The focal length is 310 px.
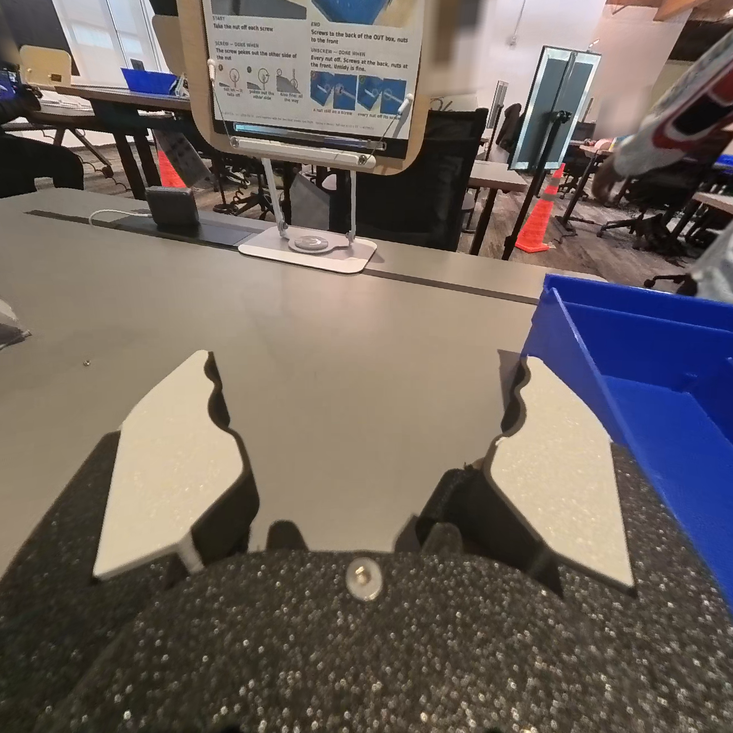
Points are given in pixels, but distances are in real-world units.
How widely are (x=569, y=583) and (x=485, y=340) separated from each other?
36.8cm

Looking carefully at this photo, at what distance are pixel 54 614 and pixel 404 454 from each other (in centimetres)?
22.6

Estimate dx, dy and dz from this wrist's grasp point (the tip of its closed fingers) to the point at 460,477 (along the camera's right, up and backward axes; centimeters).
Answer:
(7.4, -9.7, -10.0)

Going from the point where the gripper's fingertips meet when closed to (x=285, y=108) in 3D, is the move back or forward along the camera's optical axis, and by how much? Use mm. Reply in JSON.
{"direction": "forward", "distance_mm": 280}

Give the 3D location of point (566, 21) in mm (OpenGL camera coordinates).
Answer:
(3151, 5444, -4848)

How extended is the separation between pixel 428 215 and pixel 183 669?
1.217 m

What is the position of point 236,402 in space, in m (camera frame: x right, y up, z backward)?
(-0.120, -0.033, -0.282)

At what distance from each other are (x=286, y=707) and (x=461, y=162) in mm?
1189

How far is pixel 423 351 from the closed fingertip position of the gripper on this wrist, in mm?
233

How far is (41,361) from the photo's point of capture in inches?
11.74

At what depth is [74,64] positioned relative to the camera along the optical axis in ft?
12.076

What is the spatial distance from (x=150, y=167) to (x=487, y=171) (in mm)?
2222

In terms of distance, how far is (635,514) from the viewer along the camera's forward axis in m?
0.064

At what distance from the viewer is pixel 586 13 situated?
4.773 m

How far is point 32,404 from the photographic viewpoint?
0.260 metres

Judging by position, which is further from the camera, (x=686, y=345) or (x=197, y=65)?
(x=197, y=65)

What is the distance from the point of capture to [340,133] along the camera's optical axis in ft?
1.406

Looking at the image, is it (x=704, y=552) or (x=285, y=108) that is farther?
(x=285, y=108)

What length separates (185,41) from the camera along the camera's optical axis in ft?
1.356

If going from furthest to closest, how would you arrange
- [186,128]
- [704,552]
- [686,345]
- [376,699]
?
[186,128]
[686,345]
[704,552]
[376,699]

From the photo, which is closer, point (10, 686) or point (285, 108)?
point (10, 686)

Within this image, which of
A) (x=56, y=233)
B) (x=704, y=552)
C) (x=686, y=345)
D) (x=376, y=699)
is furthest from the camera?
(x=56, y=233)

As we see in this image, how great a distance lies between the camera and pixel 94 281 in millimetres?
421

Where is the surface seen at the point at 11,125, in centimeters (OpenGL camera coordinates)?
(-292.1, 198.1, -253.1)

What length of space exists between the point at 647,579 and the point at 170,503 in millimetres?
90

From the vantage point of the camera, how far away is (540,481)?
70mm

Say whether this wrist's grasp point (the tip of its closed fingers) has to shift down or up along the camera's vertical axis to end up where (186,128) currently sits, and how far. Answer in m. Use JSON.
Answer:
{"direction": "up", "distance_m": 1.301}
